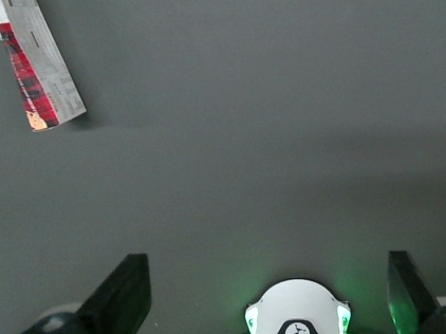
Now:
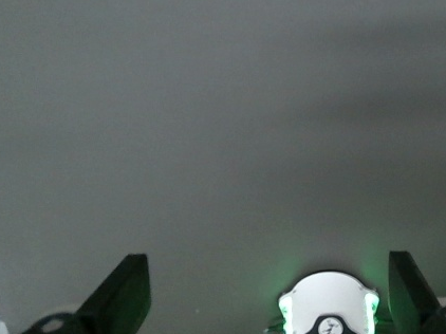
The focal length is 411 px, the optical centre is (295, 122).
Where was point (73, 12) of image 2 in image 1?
out of view
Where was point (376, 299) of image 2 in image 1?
[348, 313]
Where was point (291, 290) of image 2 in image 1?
[258, 300]
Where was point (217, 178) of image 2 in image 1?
[187, 169]
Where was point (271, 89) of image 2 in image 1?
[247, 75]
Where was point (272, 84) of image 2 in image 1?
[248, 70]
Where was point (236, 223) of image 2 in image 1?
[204, 221]
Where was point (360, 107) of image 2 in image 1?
[334, 98]
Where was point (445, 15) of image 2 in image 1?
[415, 9]
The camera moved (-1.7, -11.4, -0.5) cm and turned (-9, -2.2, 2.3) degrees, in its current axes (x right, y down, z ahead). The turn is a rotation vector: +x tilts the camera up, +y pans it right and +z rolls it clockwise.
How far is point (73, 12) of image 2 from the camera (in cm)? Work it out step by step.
Match in image 1: out of view, so can't triangulate
Estimated depth ≈ 56.0 cm
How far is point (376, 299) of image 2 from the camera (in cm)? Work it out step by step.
Match in image 1: (348, 313)
Lens distortion: small
With the camera's turn undone = (348, 313) rotated by (9, 2.2, -2.3) degrees = (367, 238)
Disparity in y = 238 - 299 = -61 px
Pixels from centre = 238 - 122 = 116 px
Depth = (focal length · move down - pixels from centre · move ahead) / disparity = (411 · (-11.4) - 116 · (-0.5)) / (-61) = (-4685.4 - (-58)) / (-61) = -4627.4 / (-61) = 75.9 cm
